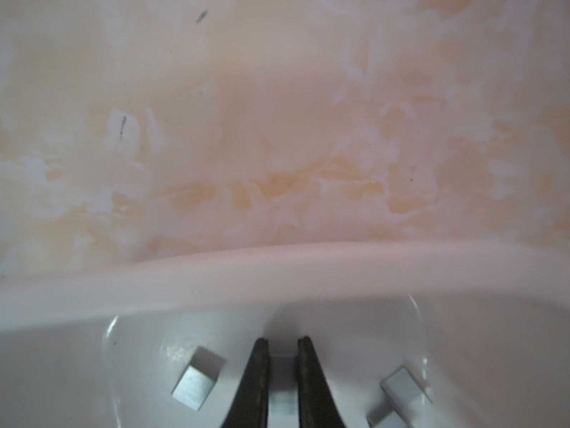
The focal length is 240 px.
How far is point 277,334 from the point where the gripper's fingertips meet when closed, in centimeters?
0.6

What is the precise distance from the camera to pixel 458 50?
9.0 cm

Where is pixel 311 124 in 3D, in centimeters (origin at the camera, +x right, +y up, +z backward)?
(1.0, 3.2, -9.1)

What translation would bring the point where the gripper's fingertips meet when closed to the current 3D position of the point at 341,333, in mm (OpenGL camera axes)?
(25, 6, -1)

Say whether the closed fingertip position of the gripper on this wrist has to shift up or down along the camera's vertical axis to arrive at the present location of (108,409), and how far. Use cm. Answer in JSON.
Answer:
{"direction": "down", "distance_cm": 2.3}

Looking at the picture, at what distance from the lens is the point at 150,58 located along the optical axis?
0.09 metres

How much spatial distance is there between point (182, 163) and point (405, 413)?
12.9 cm

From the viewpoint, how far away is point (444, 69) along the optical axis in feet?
0.30

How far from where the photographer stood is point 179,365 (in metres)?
0.09

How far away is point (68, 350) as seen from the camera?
92mm

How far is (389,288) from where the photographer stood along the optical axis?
9.4 centimetres

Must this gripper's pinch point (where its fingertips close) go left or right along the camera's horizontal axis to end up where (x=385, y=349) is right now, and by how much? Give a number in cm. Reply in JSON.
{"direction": "right", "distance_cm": 4.3}

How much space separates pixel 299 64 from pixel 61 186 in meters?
0.10

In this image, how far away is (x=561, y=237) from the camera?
0.319ft

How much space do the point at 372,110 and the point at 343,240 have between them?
48 millimetres

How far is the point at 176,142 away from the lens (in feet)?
0.30

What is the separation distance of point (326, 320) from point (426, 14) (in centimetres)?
11.4

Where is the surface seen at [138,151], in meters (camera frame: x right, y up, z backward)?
(-0.056, 0.023, -0.091)

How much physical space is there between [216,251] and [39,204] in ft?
0.23

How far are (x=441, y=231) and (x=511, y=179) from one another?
0.107 feet

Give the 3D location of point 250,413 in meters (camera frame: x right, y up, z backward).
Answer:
(-0.009, -0.047, -0.060)

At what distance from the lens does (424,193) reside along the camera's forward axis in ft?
0.31
